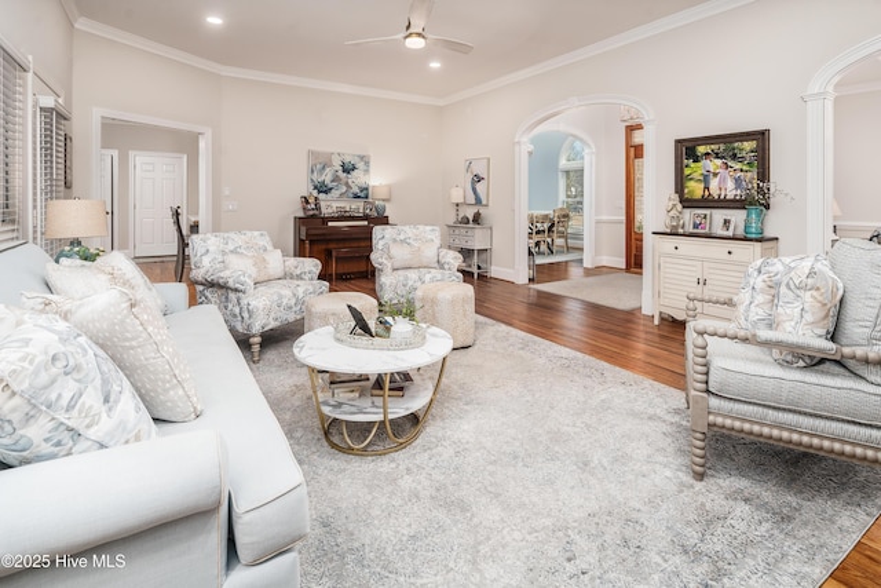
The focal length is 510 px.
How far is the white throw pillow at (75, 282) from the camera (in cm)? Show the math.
Edge pixels: (45, 279), (112, 284)
Real span: about 27.1 cm
Span in pixels = sqrt((112 - 45)^2 + (284 - 279)^2) = 67 px
Depth = focal length * real span / span in pixels = 510 * 27.1 / 67 = 206.3 cm
